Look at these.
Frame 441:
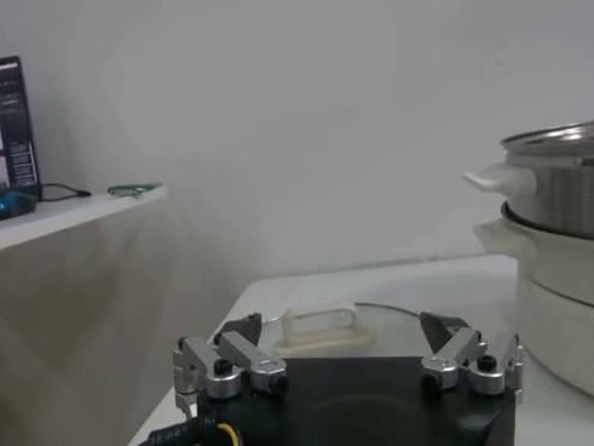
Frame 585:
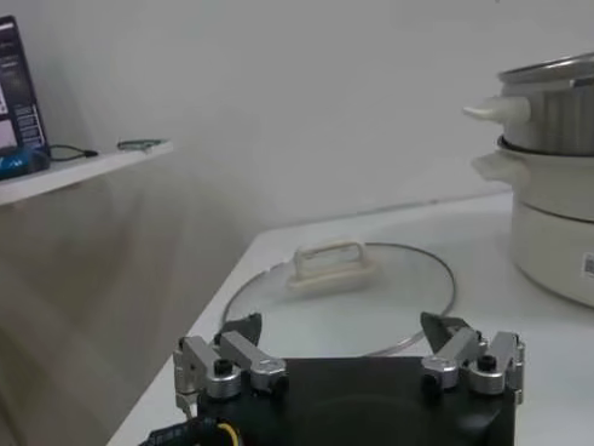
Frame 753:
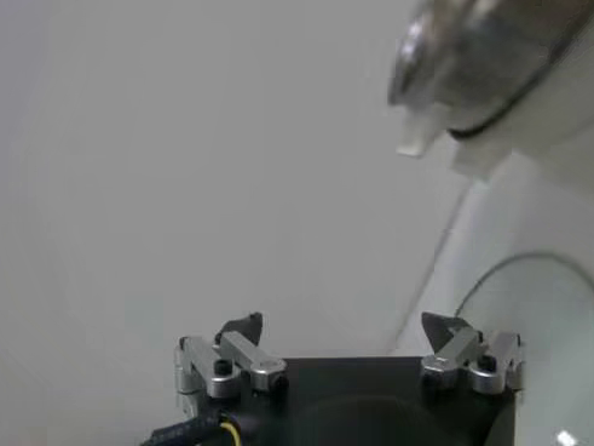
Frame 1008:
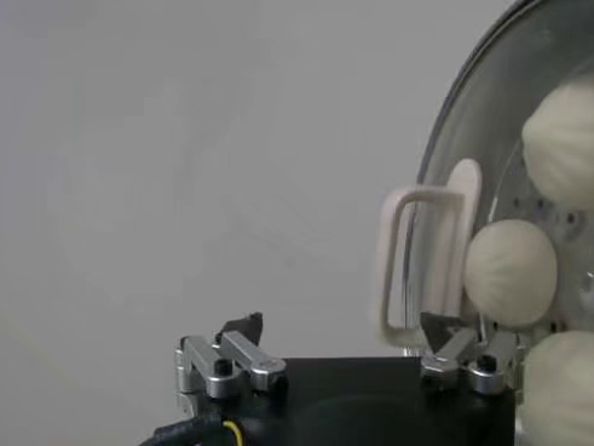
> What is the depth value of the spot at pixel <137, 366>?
21.8 in
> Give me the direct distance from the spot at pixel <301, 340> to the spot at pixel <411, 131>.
12.7 in
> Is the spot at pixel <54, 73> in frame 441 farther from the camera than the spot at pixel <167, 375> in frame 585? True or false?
True
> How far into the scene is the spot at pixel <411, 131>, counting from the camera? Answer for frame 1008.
20.7 in
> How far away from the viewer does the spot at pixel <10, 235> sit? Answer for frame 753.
29.3 in
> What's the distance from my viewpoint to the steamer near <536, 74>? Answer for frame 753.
9.8 in
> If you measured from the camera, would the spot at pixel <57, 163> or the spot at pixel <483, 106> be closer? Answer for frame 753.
The spot at pixel <483, 106>
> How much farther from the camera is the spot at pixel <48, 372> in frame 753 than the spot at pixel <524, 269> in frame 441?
16.3 in
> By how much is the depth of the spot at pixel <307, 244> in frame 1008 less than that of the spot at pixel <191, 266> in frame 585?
13.6 in
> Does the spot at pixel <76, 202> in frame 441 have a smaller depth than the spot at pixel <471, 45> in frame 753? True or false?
False
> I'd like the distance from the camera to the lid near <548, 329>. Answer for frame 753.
14.2 in
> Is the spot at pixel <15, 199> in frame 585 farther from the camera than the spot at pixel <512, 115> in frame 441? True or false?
False
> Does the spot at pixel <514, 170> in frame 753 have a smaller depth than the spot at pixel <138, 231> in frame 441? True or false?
True
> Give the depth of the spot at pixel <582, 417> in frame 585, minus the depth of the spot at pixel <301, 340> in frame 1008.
-11.6 in
